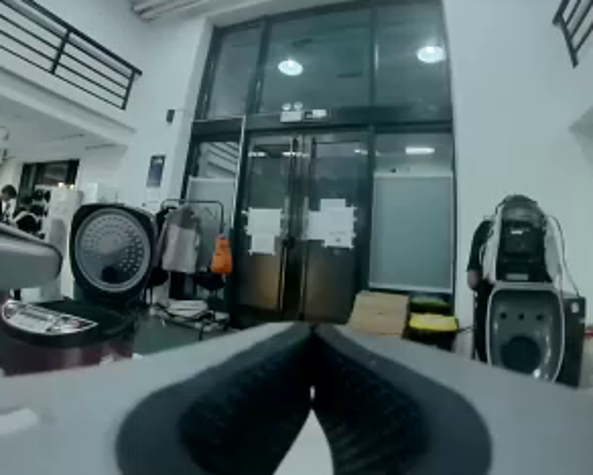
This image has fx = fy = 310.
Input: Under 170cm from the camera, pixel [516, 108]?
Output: no
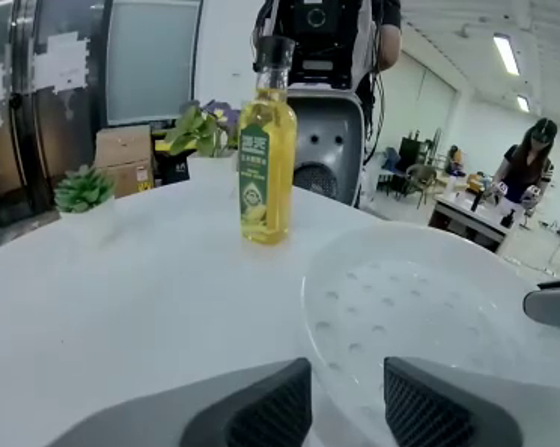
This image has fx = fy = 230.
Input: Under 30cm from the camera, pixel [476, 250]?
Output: yes
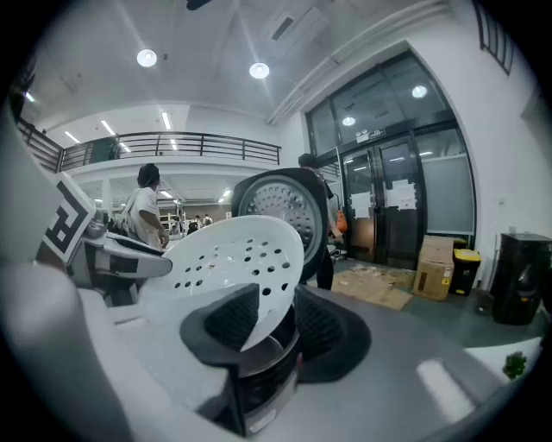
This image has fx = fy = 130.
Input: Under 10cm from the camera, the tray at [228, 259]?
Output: no
